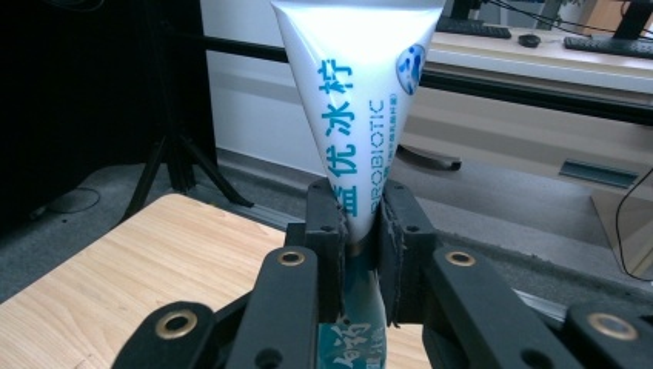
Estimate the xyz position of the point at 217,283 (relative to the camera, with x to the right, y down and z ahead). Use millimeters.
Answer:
(-141, 130, 439)

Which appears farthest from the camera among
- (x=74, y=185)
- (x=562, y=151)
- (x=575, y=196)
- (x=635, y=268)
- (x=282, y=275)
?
(x=575, y=196)

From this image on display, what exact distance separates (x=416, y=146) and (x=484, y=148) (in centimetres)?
25.2

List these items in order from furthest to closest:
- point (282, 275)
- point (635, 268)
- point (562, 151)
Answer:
1. point (635, 268)
2. point (562, 151)
3. point (282, 275)

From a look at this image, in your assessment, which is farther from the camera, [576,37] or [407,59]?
[576,37]

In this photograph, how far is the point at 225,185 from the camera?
1.460 meters

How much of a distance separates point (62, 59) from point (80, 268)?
40.85 inches

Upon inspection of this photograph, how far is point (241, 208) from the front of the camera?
1471 mm

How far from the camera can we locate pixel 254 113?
1532mm

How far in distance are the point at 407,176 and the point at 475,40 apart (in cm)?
75.3

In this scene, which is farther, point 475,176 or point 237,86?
point 475,176

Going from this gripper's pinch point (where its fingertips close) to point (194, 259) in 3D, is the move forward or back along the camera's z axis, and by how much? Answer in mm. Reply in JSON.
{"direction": "forward", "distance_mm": 360}

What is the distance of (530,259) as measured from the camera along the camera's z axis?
4.252 ft

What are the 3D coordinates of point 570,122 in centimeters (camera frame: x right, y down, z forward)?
(81.1, -21.0, 109.4)

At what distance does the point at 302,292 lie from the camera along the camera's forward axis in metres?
0.061

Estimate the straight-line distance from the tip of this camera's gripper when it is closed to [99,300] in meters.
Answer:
0.435

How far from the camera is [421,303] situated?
0.079 metres

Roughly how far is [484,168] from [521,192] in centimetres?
24.5

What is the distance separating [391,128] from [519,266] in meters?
1.425

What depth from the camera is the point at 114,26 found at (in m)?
1.221

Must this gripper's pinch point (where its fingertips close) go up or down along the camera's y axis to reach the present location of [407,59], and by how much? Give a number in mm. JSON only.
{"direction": "up", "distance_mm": 36}

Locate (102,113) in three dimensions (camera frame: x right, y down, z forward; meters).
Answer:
(-0.899, -0.294, 1.340)

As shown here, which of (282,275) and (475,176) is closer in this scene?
(282,275)

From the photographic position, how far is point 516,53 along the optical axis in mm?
1036

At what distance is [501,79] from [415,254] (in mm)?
1138

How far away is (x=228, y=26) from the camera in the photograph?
1268 mm

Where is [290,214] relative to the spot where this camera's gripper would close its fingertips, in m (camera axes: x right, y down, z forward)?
(-0.161, 0.119, 1.360)
